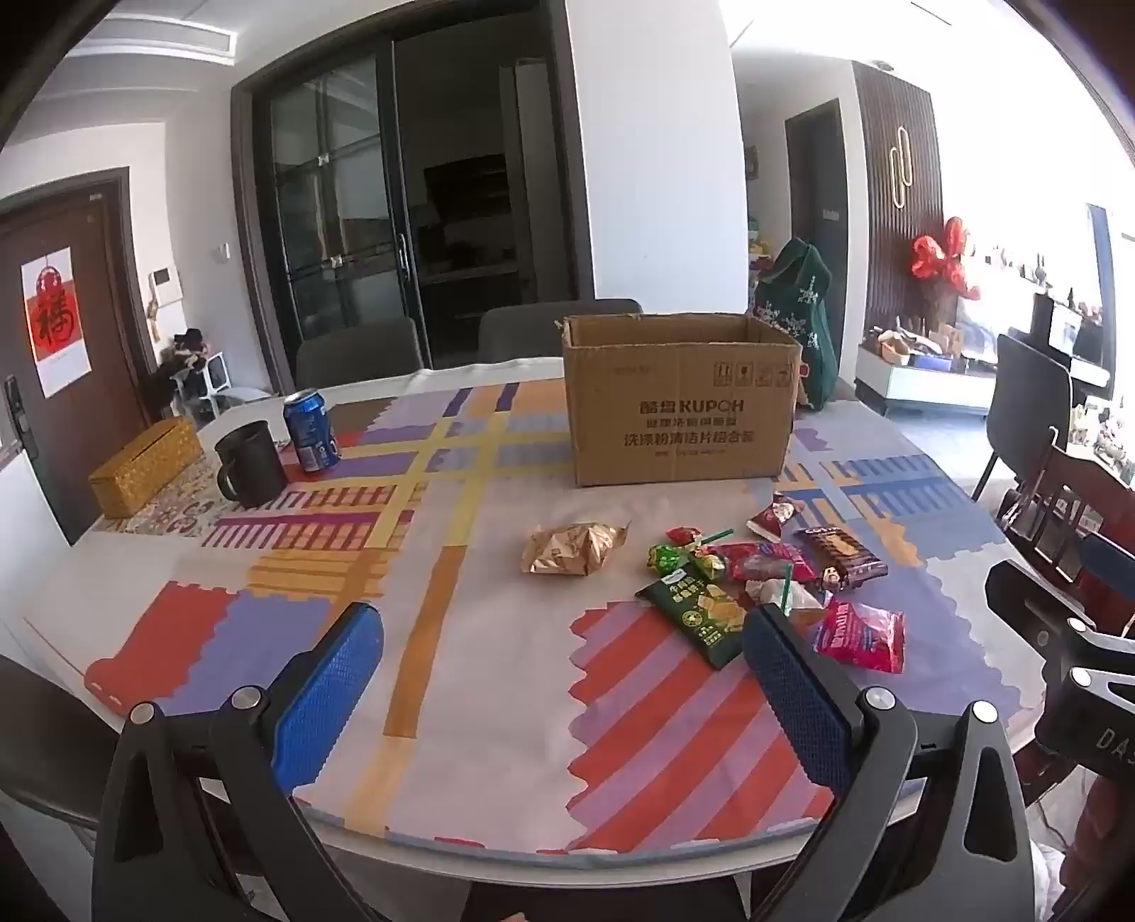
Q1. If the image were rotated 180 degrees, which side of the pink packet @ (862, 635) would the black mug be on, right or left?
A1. right

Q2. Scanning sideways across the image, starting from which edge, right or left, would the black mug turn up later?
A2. right

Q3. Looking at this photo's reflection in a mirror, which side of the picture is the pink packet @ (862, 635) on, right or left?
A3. left

